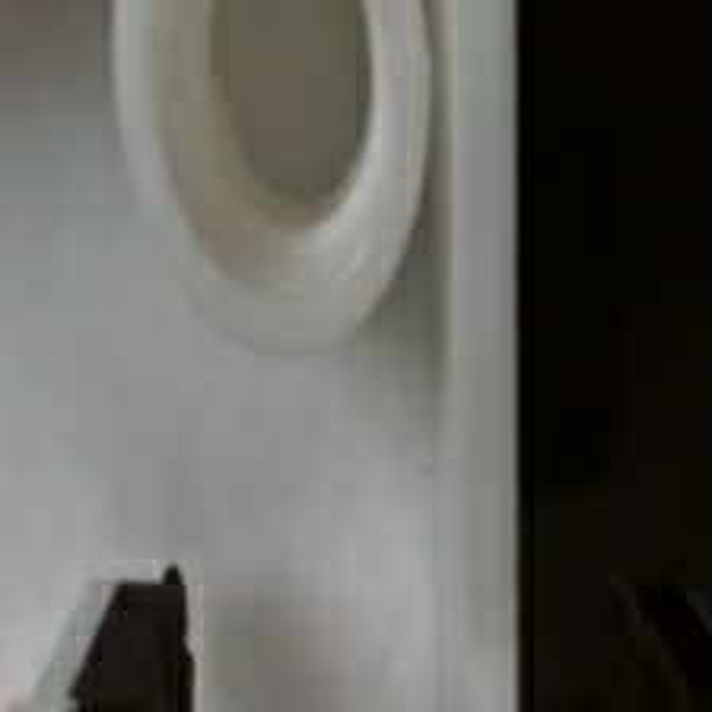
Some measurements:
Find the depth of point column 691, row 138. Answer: 8.9 centimetres
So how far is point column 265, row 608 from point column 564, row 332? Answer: 6.7 centimetres
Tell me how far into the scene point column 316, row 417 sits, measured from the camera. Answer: 9.5 centimetres
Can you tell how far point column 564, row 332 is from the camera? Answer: 9.5 centimetres
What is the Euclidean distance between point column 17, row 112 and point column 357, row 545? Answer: 7.4 centimetres
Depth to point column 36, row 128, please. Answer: 8.5 centimetres
